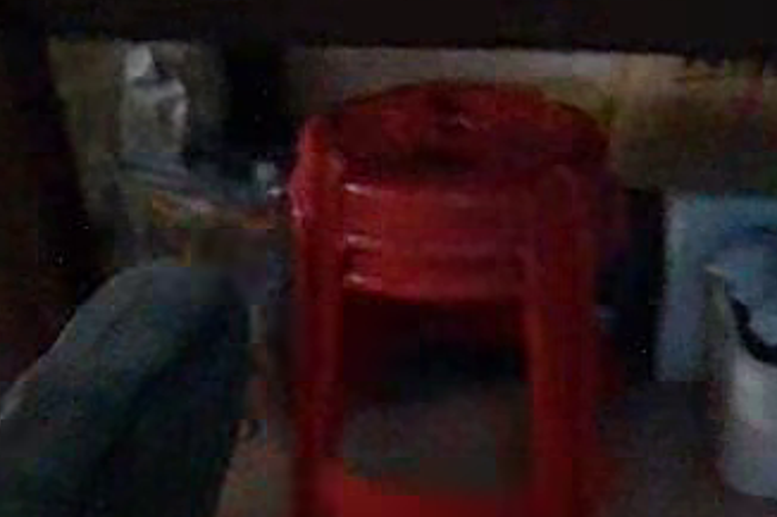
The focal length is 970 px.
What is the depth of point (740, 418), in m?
1.072
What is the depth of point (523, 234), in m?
0.851
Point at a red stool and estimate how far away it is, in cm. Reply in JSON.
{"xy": [456, 196], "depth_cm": 83.8}
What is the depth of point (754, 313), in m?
1.024
